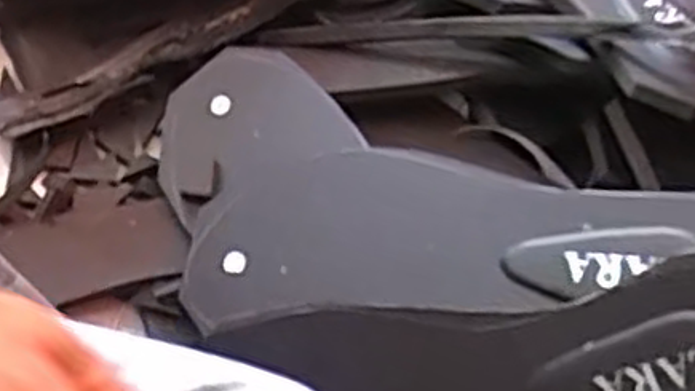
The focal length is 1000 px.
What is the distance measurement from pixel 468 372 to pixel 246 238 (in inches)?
4.95

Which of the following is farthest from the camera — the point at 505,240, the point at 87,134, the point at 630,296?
the point at 87,134

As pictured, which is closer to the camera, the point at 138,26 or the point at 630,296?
the point at 630,296

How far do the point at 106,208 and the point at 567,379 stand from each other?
0.249 m

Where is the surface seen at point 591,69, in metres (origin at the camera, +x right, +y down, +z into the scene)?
(0.116, -0.062, 0.504)

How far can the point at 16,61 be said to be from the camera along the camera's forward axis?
595 millimetres

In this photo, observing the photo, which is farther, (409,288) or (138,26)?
(138,26)

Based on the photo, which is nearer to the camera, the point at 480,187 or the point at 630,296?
the point at 630,296

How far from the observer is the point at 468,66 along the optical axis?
540 millimetres

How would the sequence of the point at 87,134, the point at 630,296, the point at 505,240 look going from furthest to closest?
the point at 87,134, the point at 505,240, the point at 630,296

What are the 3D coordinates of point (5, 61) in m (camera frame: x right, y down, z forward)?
(-0.210, -0.082, 0.587)

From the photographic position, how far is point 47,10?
1.937 feet

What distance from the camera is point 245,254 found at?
1.597 ft

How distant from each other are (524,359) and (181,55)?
0.893 ft

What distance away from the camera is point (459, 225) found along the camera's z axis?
1.482ft

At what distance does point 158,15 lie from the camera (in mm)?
596

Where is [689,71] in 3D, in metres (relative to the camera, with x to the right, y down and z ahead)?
(0.153, -0.058, 0.481)

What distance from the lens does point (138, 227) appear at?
1.692 ft

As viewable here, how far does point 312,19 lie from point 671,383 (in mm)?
297

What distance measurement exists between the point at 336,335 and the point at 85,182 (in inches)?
7.23

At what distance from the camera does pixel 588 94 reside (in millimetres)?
515

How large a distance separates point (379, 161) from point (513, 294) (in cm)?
8.6

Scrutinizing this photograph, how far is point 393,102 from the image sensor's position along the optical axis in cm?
53.7
